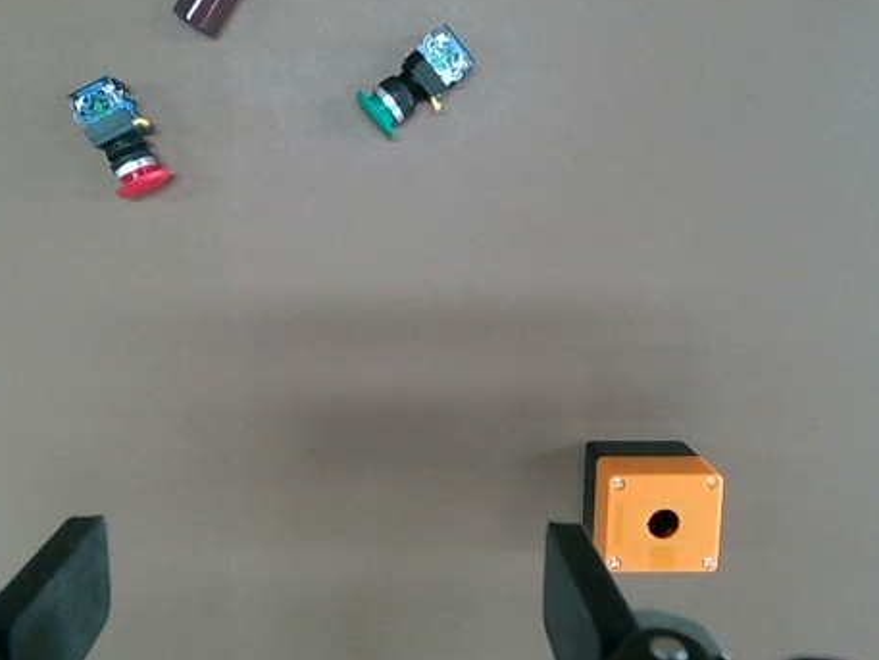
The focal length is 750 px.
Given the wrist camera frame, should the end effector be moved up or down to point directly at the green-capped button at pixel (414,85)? Up.
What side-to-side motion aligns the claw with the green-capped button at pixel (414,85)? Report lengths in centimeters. Right: 3.6 centimetres.
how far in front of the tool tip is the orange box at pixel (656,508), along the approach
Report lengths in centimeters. 32.5 centimetres.
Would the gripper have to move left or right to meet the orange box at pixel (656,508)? Right.
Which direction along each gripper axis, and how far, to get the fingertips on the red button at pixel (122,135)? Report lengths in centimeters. Left: 16.5 centimetres; up: 10.9 centimetres; forward: 36.5 centimetres.
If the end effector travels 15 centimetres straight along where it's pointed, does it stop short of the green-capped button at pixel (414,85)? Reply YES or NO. YES.
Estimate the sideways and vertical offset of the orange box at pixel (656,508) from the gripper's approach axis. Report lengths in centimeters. Right: 20.1 centimetres; down: 14.4 centimetres.
